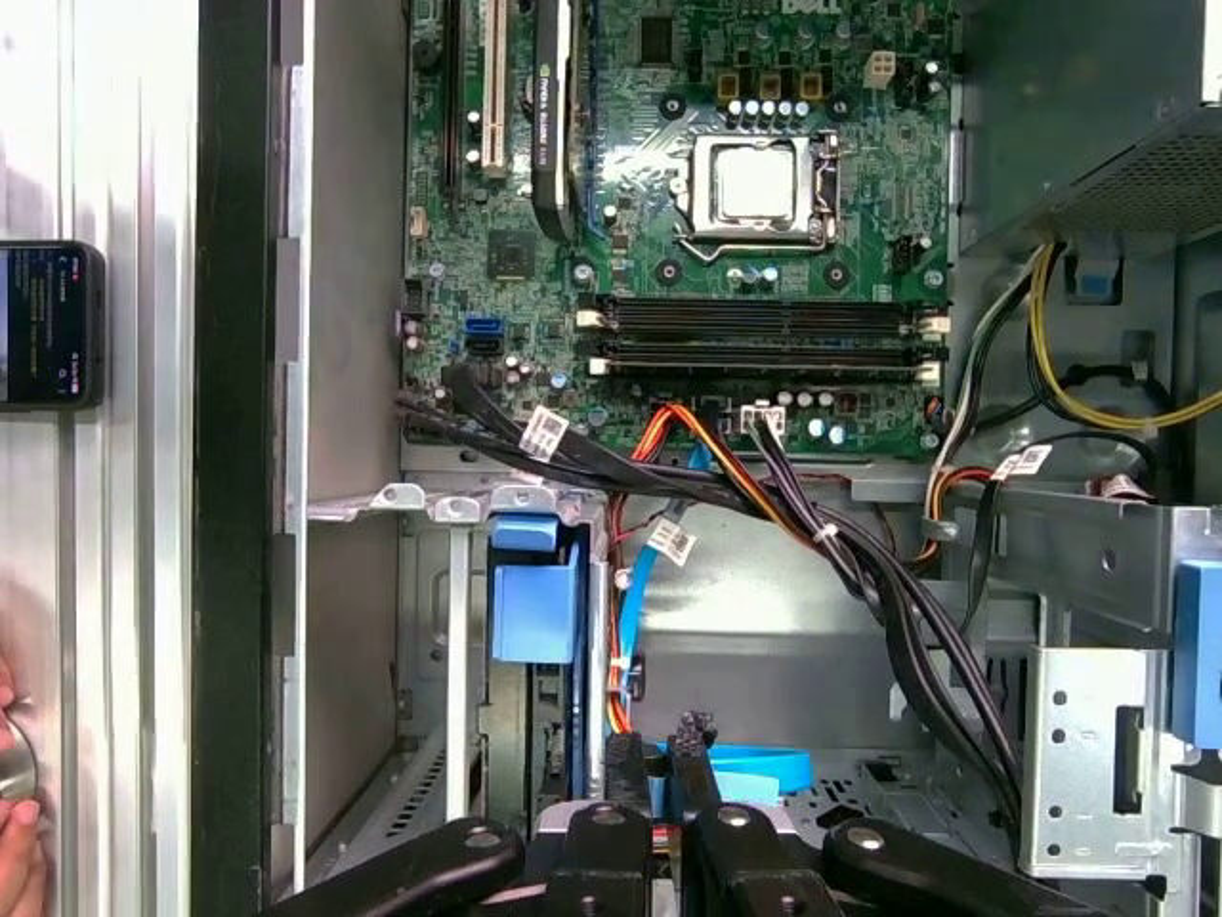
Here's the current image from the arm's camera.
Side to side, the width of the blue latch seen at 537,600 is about 2.3 centimeters.
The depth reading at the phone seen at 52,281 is 35.4 centimeters.
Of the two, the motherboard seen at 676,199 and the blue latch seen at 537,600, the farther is the motherboard.
